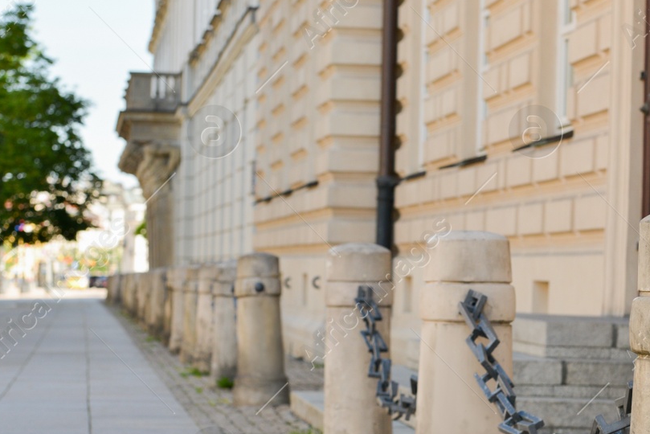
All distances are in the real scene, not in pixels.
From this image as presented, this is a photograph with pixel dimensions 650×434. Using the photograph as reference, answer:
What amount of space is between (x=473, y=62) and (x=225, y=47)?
18.6m

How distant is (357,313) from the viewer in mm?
8544

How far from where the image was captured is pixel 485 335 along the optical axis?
19.3ft

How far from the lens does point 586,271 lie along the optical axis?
1213 cm

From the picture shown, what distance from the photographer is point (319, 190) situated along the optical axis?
21218mm

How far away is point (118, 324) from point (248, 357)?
72.5 feet

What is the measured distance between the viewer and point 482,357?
575cm

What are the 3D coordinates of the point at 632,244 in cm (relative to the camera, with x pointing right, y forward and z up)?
(239, 1144, -21)

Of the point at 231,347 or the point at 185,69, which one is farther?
the point at 185,69

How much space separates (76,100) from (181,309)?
31115 mm

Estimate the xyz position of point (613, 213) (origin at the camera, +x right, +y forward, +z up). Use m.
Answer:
(2.29, 11.68, 0.03)

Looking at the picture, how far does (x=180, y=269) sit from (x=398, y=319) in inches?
228

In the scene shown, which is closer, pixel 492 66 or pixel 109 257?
pixel 492 66

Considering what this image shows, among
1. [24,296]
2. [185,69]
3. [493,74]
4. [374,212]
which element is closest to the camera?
[493,74]

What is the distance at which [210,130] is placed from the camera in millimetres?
36899

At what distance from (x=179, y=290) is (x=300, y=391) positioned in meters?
8.43

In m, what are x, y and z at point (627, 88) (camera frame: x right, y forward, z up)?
(2.38, 11.63, 1.01)

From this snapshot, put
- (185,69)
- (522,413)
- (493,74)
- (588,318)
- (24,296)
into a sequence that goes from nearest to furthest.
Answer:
(522,413) → (588,318) → (493,74) → (185,69) → (24,296)

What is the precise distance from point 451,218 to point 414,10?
3.69 metres

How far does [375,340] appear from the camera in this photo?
27.0 ft

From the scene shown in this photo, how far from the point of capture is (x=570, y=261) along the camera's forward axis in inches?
493

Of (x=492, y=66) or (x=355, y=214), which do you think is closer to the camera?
(x=492, y=66)

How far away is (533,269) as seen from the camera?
13.5 metres
